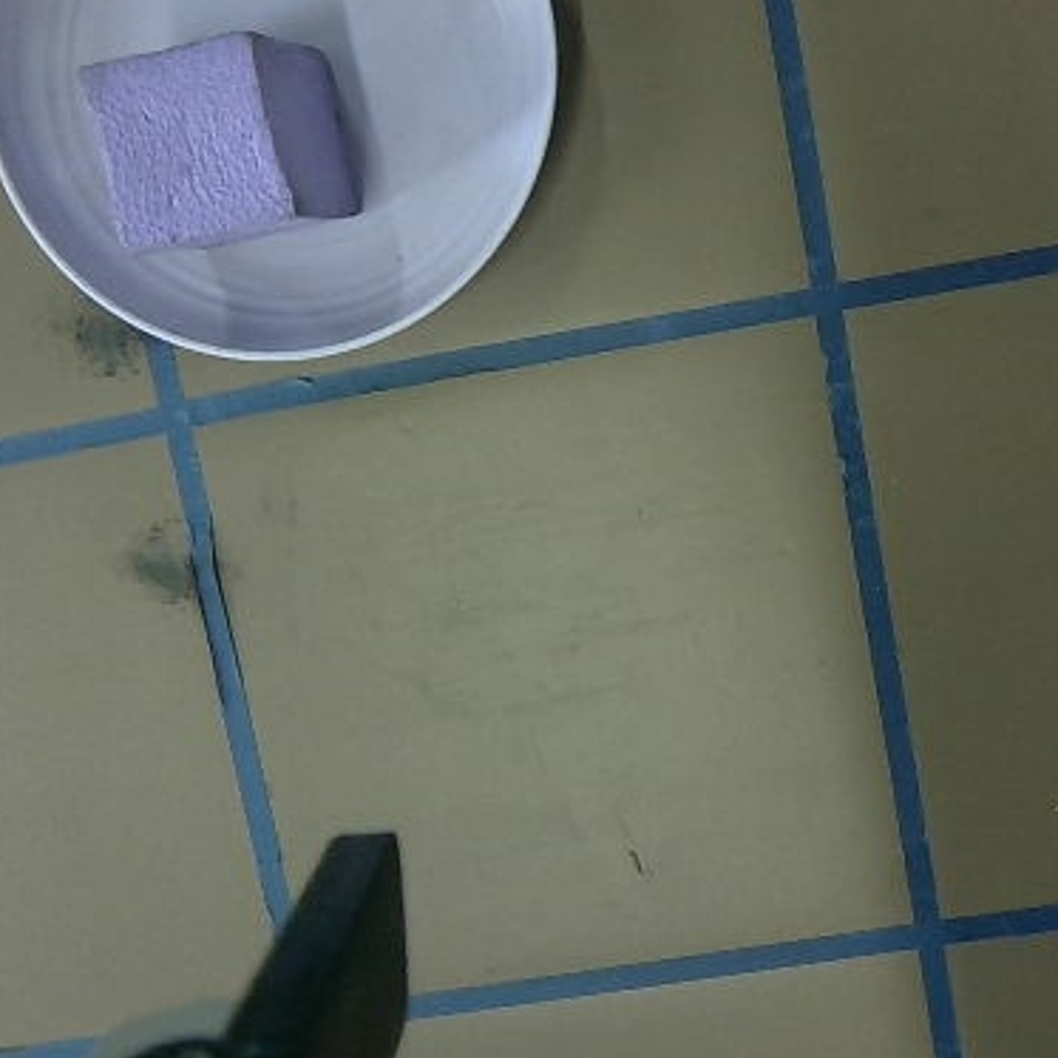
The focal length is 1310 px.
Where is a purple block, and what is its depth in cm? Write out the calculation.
Location: (214, 134)
Edge pixels: (109, 166), (341, 112)
Size in the image = √((341 - 109)² + (166 - 112)²) = 238 px
Actual size ≈ 7.9 cm
Depth = focal length · actual size / size in the image = 1310 · 7.9 / 238 = 43.5 cm
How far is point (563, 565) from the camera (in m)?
0.475
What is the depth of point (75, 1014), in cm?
50.4
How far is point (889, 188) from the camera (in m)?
0.454
